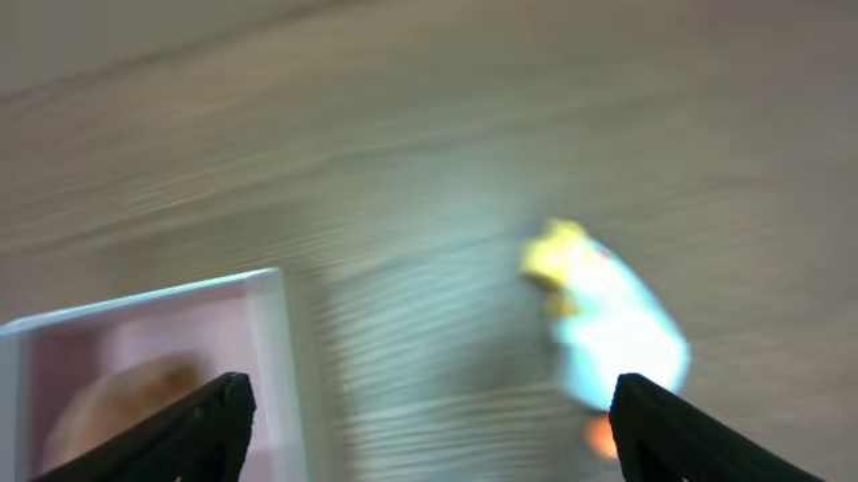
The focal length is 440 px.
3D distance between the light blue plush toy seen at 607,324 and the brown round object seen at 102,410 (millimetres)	351
